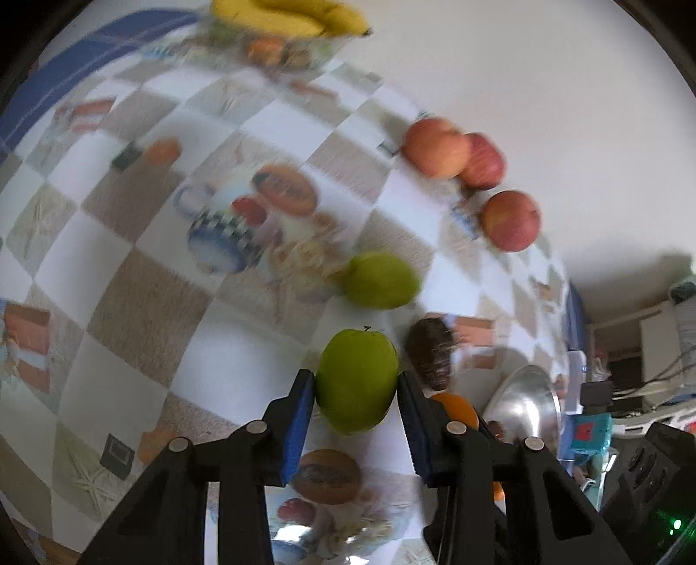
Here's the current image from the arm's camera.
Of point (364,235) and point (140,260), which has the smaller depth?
point (140,260)
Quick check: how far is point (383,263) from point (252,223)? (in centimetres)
8.9 cm
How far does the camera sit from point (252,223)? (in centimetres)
16.7 cm
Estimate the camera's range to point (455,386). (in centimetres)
20.5 cm
